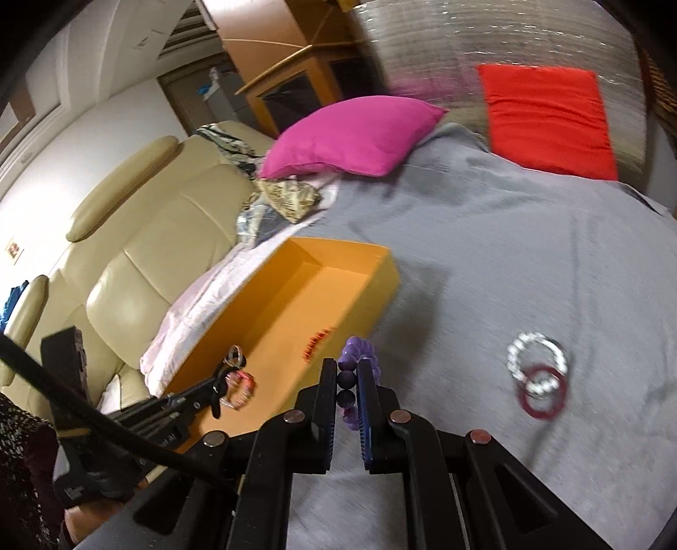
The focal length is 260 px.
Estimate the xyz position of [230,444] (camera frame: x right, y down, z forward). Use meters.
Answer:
(-0.033, 0.044, 0.064)

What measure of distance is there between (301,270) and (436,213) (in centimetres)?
26.4

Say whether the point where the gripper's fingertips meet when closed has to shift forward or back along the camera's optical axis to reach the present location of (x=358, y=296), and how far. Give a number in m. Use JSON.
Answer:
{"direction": "forward", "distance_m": 0.145}

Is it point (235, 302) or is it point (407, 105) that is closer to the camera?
point (235, 302)

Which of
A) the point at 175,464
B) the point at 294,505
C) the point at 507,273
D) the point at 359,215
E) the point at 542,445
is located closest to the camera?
the point at 175,464

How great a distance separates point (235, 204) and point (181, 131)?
378.3 centimetres

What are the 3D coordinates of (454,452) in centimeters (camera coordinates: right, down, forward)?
(3.3, 4.5, 6.1)

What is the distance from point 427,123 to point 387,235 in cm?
32.9

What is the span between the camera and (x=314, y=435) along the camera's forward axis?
71 millimetres

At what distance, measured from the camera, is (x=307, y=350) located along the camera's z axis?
31.9 cm

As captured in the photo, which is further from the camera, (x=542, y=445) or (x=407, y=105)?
(x=407, y=105)

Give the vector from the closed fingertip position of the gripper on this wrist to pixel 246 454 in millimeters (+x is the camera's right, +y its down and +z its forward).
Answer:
(-29, 9, -67)

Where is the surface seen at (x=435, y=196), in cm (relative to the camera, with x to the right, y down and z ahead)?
(18.3, -20.2, 46.3)

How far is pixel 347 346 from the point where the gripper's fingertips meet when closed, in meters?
0.013

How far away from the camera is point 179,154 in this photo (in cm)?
68.2

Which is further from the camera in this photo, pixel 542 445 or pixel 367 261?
pixel 367 261

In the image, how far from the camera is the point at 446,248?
0.358 metres

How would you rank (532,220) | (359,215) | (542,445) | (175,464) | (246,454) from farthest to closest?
(359,215) → (532,220) → (542,445) → (246,454) → (175,464)

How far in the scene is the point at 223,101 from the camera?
2799 millimetres

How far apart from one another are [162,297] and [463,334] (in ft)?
2.191

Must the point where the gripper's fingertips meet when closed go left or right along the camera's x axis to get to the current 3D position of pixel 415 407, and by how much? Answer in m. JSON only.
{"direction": "right", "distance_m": 0.071}

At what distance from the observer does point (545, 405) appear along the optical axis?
0.563ft

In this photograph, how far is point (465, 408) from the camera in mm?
210

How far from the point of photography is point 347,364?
12.5 cm

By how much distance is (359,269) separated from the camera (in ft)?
1.250

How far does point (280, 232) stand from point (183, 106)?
4201 millimetres

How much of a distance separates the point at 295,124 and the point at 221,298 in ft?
1.492
